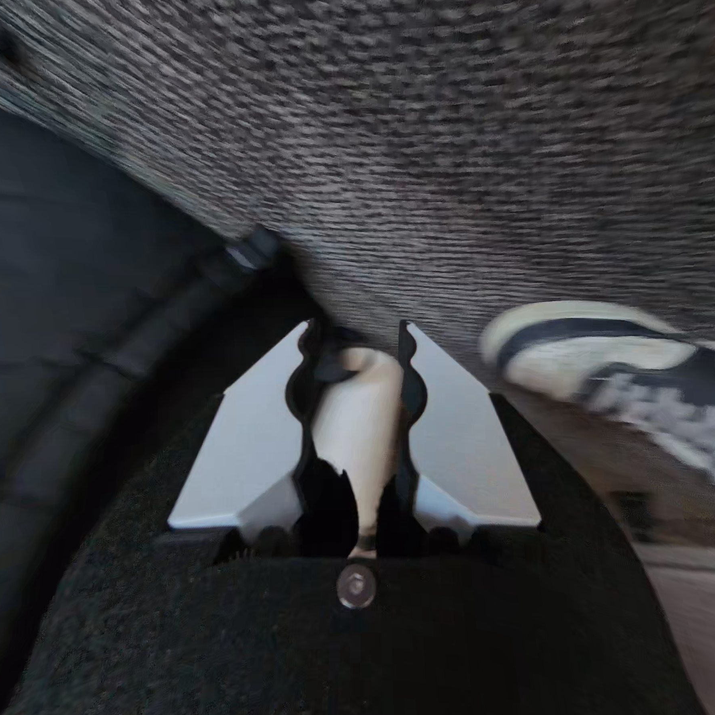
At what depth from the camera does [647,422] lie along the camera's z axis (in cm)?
25.0

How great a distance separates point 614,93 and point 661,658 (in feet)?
0.780

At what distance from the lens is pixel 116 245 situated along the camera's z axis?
9.10 inches

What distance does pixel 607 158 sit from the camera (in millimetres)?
192

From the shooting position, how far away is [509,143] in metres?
0.198

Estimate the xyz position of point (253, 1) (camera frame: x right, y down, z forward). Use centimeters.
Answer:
(-5.6, -19.0, 17.5)

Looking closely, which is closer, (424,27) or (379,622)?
(379,622)

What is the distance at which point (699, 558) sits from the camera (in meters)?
0.244

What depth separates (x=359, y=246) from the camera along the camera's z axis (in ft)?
0.934

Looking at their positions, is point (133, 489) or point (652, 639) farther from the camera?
point (133, 489)

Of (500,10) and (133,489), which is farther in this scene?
(500,10)

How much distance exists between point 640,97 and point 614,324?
0.526 ft

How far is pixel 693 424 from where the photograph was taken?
238 mm

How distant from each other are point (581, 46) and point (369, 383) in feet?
0.969

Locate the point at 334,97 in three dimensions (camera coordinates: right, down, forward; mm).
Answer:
(-14, -160, 201)

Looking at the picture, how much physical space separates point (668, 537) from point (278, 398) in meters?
0.797

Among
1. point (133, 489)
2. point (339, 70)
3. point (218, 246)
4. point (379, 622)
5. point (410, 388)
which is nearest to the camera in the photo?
point (379, 622)

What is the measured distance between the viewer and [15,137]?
236 mm

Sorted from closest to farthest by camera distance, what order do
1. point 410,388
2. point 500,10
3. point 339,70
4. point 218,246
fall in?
point 410,388, point 500,10, point 339,70, point 218,246

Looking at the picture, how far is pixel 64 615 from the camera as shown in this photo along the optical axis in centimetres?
5.0

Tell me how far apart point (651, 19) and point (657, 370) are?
21.7cm

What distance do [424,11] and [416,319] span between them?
0.739 feet

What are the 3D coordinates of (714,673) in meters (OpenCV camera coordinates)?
(0.245, 0.216, 0.217)
